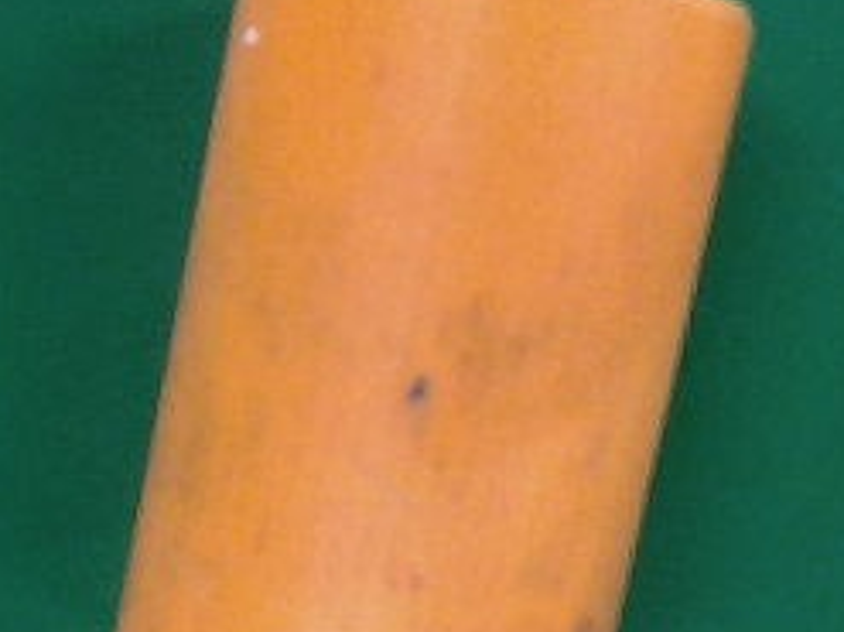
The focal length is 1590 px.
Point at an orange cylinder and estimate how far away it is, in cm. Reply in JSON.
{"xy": [466, 148], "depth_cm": 12.5}
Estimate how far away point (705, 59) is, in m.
0.134
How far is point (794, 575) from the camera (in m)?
0.169
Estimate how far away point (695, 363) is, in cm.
16.5
